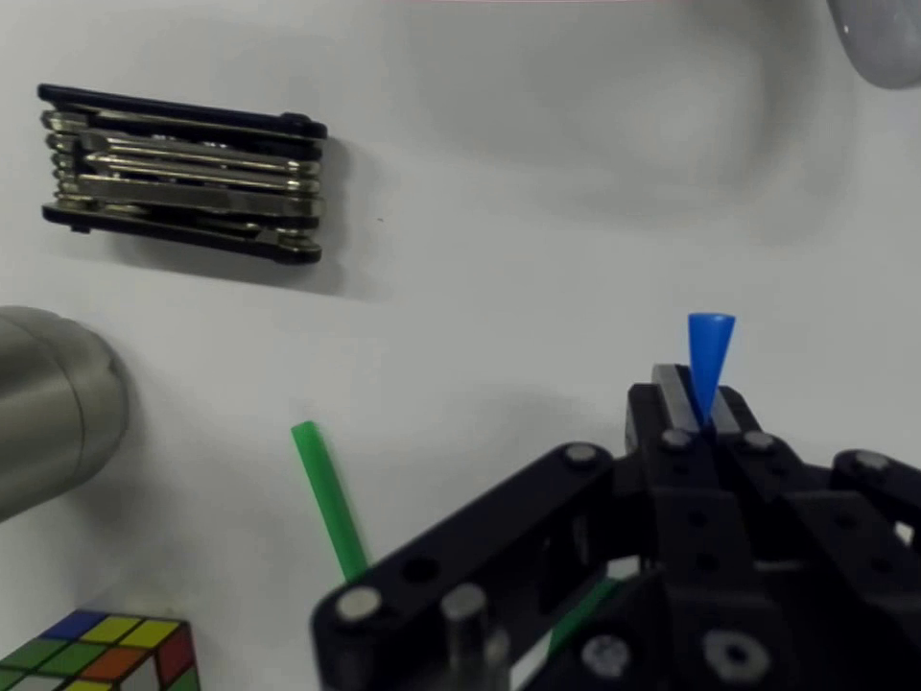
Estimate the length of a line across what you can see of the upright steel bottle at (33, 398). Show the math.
Real span ≈ 6.7 cm
Endpoints: (33, 308), (33, 507)
Span in the image = 507 - 308 = 199 px
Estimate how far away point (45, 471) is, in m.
0.212
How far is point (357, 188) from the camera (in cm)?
21.6
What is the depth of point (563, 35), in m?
0.195
